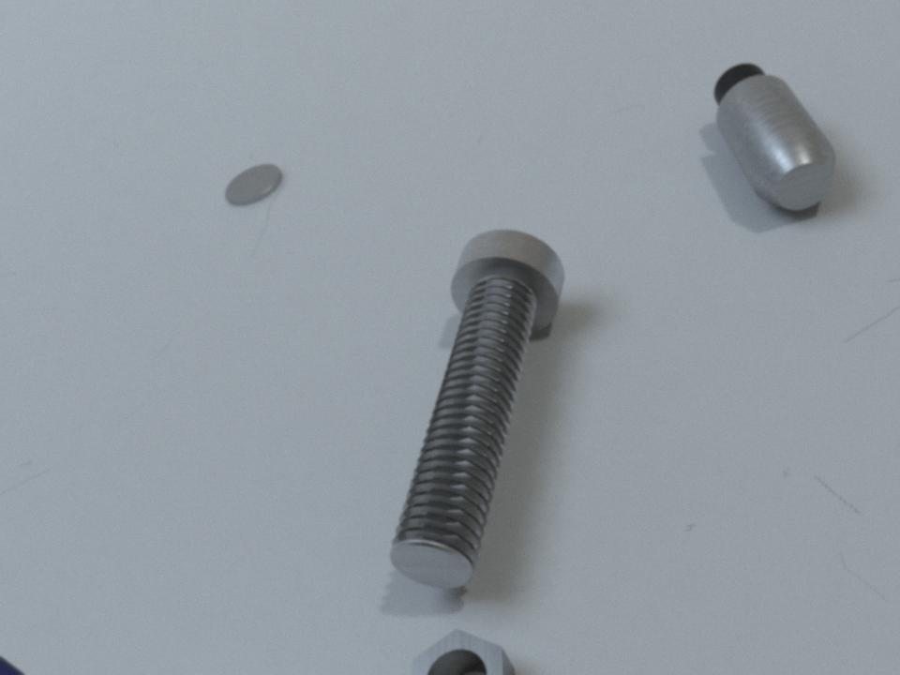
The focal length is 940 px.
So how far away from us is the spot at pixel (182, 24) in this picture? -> Approximately 441 mm
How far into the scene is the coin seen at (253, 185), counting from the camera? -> Approximately 308 mm
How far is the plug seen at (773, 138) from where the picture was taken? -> Approximately 212 mm
